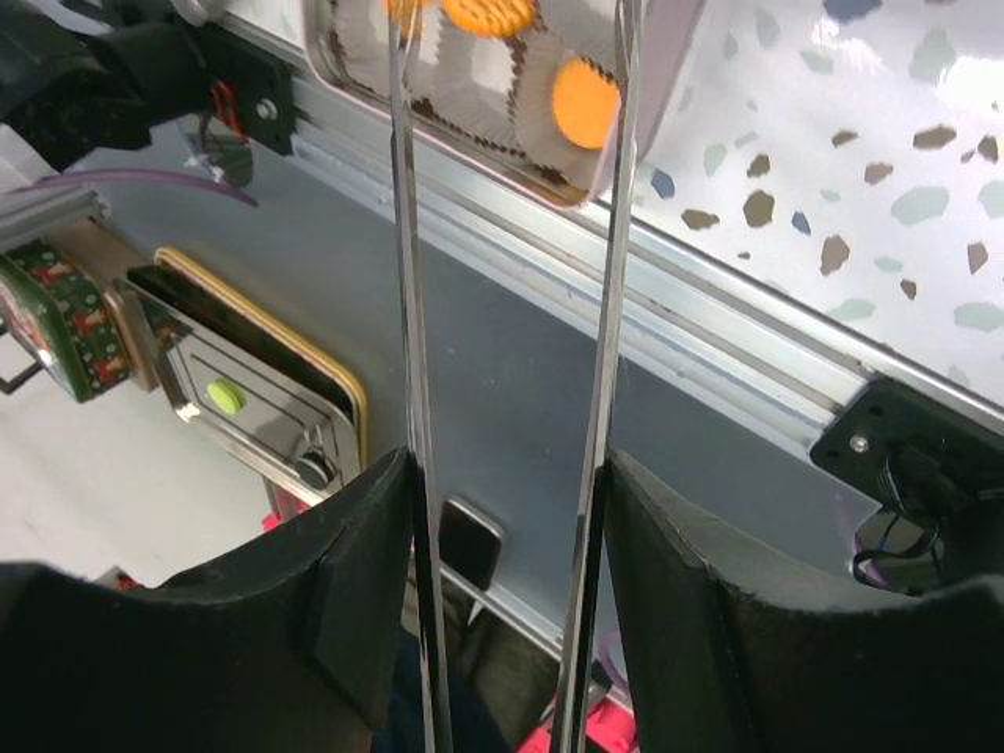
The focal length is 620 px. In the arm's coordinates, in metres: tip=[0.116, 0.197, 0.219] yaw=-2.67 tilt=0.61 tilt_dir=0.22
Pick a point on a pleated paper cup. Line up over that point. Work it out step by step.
Pleated paper cup: at (476, 71)
Where the gripper would land: (773, 167)
Error right in the image ≈ -0.162 m
Error up in the image ≈ 0.019 m
Image right, in the arm's axes = (cos(yaw), sin(yaw)) = (cos(-2.67), sin(-2.67)) = (-0.891, -0.454)
Image up, in the arm's axes = (-sin(yaw), cos(yaw)) = (0.454, -0.891)
Move = error right × image right + error up × image up = -0.162 × (-0.891, -0.454) + 0.019 × (0.454, -0.891) = (0.153, 0.057) m
Target = tip + move = (0.116, 0.197) + (0.153, 0.057) = (0.269, 0.254) m
Length of the move = √(0.153² + 0.057²) = 0.163 m
Lined up already (within 0.02 m)? 0.163 ≥ 0.02, so no
